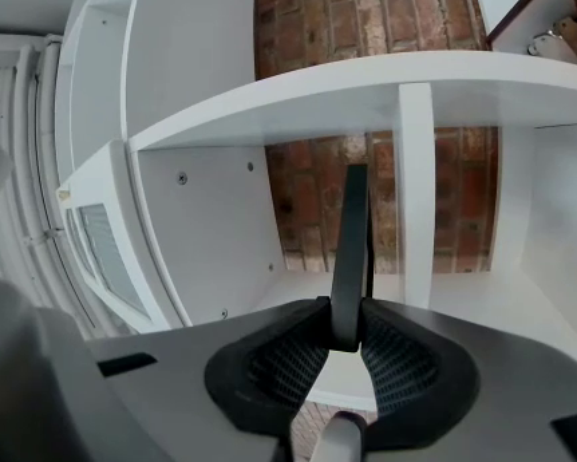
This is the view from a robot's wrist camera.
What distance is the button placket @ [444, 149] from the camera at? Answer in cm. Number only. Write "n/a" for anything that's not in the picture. n/a
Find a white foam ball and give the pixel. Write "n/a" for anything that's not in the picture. n/a
Pixel [392, 32] — depth? Answer in cm. Number only. 23.6
is there an open shelf here
(Y/N) Y
Not the pixel distance, the real one: how far is pixel [181, 220] from pixel [305, 236]? Answer in cm. Number only. 30.5
